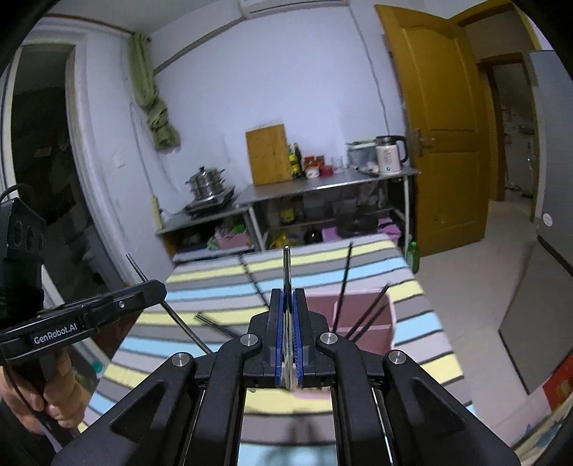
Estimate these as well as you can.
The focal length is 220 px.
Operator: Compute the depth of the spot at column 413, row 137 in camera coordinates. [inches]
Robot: 43.3 in
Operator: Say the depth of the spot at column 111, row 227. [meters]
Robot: 1.052 m
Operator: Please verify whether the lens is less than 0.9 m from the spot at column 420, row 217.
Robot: No
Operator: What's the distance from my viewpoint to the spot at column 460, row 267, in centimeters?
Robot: 123.3 cm
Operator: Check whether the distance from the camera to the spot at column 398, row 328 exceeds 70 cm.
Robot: No
